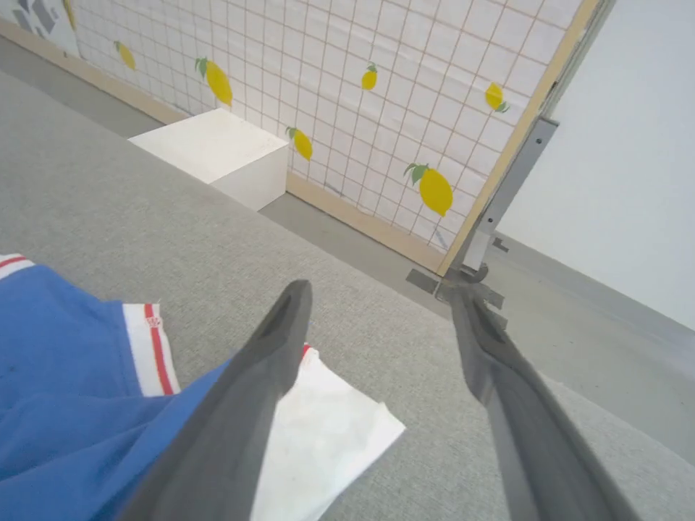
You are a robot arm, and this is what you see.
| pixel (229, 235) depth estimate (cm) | 32.0 |
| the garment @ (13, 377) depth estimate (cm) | 19.6 |
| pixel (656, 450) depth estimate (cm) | 26.6 |
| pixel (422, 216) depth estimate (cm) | 79.6 |
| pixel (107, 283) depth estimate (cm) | 25.2 |
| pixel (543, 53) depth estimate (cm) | 52.6 |
